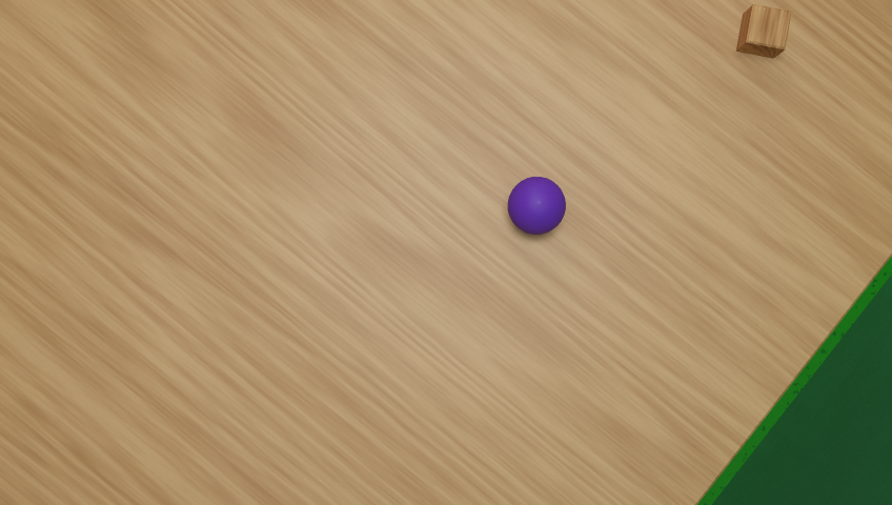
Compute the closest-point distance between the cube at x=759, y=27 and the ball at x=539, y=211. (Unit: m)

0.17 m

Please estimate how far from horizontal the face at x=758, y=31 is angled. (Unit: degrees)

0°

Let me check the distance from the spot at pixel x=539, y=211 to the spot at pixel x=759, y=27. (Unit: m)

0.21 m

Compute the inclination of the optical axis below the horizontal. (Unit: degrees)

87°

